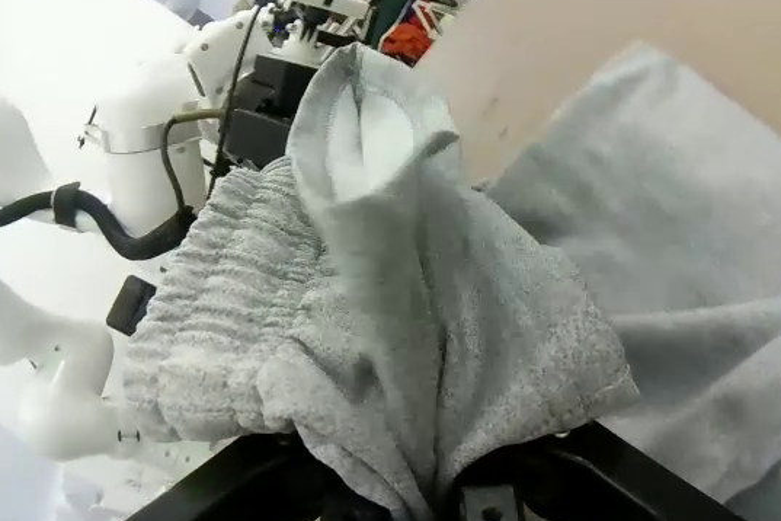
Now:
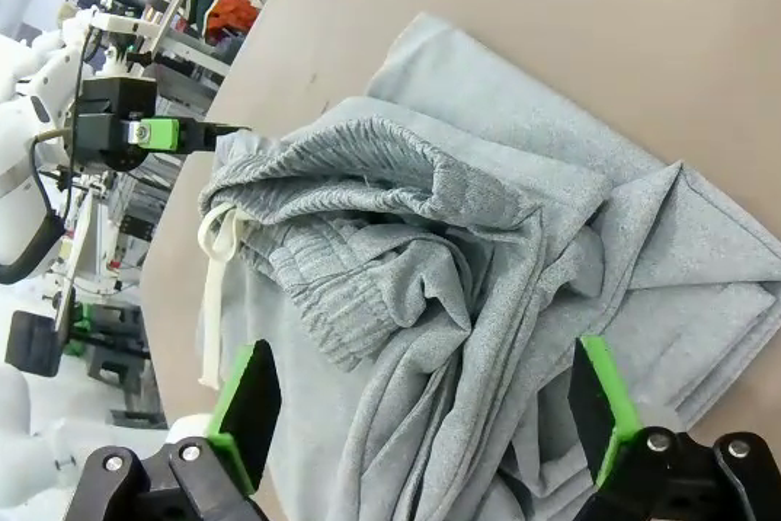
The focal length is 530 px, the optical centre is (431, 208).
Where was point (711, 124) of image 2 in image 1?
out of view
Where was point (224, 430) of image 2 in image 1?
on the gripper
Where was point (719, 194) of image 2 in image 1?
out of view
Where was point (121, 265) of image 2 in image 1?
hidden
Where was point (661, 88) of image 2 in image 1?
out of view
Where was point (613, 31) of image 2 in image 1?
out of view
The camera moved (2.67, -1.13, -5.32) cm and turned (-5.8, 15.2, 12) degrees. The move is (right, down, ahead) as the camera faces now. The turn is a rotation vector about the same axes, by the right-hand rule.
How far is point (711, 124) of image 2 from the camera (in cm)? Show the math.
In image 1: out of view, so can't triangulate
Depth ≈ 20.6 cm
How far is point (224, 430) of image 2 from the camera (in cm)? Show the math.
In image 1: it moves with the camera, so can't triangulate
Depth ≈ 10.0 cm
